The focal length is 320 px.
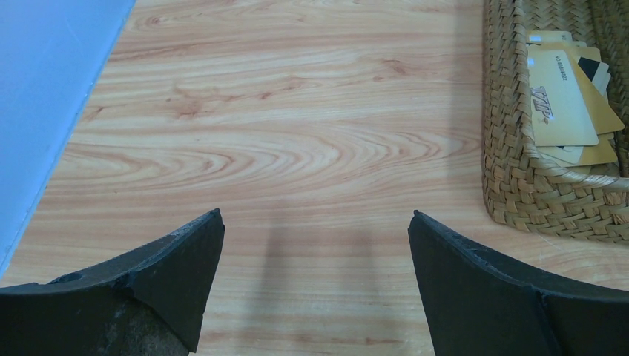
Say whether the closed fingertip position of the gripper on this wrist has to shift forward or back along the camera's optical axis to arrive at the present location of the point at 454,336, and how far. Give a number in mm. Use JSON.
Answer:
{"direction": "back", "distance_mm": 49}

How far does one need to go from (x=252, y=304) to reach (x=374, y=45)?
23.6 cm

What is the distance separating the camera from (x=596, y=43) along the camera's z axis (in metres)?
0.248

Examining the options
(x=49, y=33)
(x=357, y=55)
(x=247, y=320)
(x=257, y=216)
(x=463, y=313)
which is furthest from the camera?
(x=49, y=33)

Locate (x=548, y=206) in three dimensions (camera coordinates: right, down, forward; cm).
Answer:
(12.0, 1.3, 16.6)

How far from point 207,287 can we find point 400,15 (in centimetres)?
29.2

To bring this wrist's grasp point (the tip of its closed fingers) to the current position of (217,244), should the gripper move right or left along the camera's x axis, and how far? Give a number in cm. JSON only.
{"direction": "left", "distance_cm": 4.3}

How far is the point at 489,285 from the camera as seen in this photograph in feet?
0.264

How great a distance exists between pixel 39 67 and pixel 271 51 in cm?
22.2

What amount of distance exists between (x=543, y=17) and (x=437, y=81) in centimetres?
11.4

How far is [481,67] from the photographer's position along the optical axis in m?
0.259

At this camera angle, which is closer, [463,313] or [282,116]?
[463,313]

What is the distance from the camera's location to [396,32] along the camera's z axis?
0.292 m

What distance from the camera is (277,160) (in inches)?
9.68

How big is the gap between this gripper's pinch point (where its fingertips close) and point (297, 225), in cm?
7.3

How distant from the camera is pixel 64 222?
24.6 cm

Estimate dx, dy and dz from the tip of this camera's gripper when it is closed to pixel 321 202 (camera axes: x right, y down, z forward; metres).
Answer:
(0.002, -0.002, 0.075)

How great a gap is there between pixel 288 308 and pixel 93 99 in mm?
279

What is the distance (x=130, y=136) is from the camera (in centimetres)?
27.9

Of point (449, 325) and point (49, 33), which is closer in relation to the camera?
point (449, 325)

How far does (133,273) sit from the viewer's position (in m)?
0.077

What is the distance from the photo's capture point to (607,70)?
0.734 ft

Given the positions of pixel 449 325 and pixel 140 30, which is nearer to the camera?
pixel 449 325

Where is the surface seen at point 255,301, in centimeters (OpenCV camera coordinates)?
(-4.0, 7.5, 20.0)

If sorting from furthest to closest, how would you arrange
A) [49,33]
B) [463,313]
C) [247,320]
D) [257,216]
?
[49,33], [257,216], [247,320], [463,313]

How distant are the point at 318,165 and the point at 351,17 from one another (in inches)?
6.55

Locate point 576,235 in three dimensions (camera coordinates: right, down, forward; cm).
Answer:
(14.8, 3.1, 18.3)
